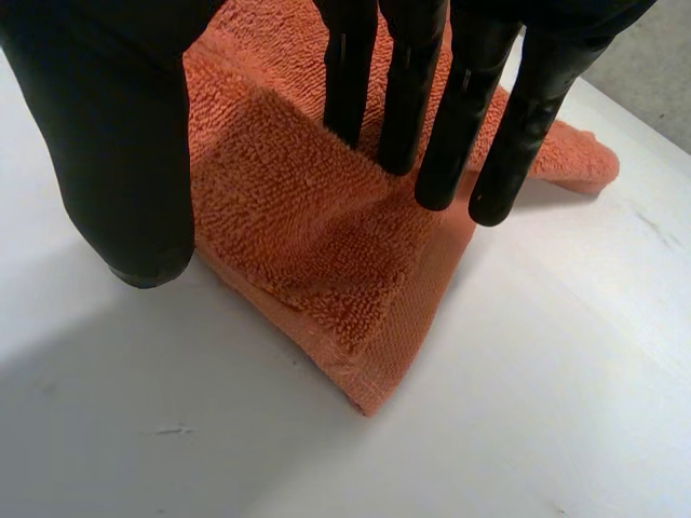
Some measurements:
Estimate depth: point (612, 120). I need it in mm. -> 498 millimetres.
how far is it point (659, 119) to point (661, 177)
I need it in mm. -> 261 millimetres.
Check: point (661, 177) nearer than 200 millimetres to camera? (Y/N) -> N.
